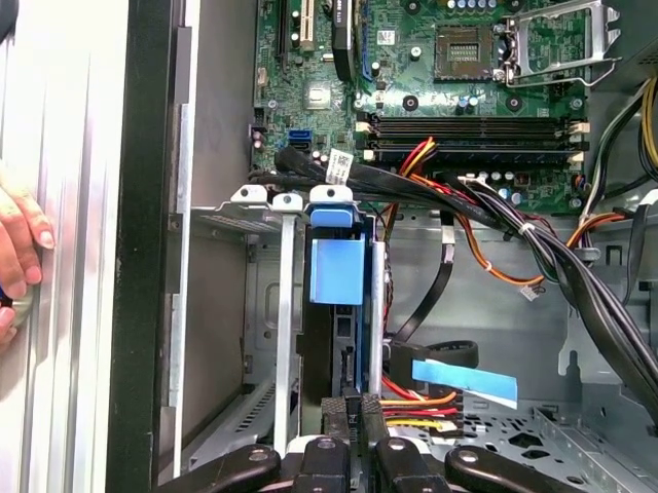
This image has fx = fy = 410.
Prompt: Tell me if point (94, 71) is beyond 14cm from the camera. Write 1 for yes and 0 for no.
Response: 1

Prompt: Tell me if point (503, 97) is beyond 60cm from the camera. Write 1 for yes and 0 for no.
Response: 0

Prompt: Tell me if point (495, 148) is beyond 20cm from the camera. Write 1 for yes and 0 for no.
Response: 1

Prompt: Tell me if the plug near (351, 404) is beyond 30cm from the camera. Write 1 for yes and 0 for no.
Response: 0

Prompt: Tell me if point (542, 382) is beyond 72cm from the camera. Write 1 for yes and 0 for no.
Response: 0

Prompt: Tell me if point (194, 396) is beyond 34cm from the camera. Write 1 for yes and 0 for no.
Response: 0

